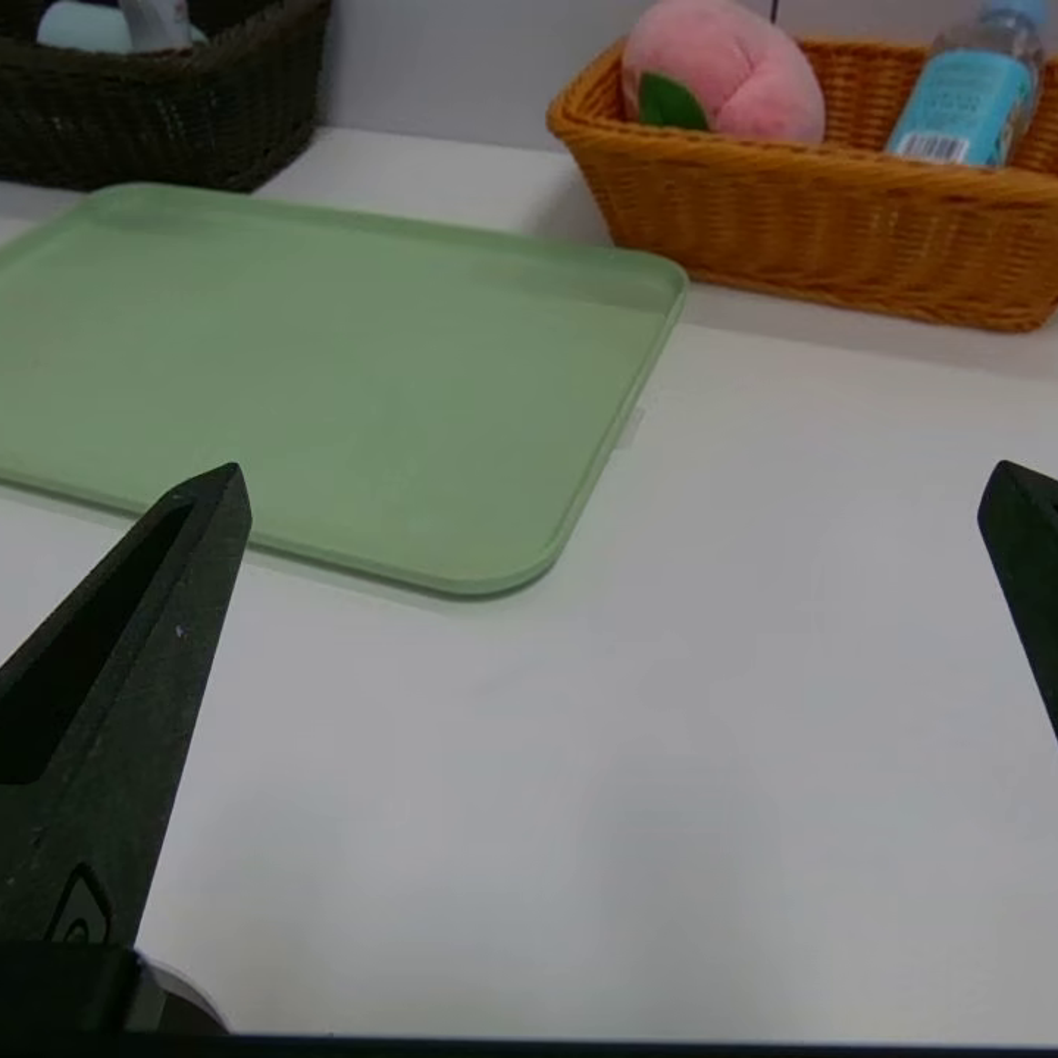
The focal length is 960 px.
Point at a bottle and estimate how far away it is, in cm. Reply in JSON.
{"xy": [969, 112], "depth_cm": 45.5}
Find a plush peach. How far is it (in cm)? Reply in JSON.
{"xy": [760, 90], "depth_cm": 48.5}
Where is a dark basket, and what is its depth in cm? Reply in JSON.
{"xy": [34, 115], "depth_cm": 57.2}
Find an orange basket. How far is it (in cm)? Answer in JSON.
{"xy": [845, 225], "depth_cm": 45.2}
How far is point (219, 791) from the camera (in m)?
0.283
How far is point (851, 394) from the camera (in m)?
0.436
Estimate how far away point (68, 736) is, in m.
0.076
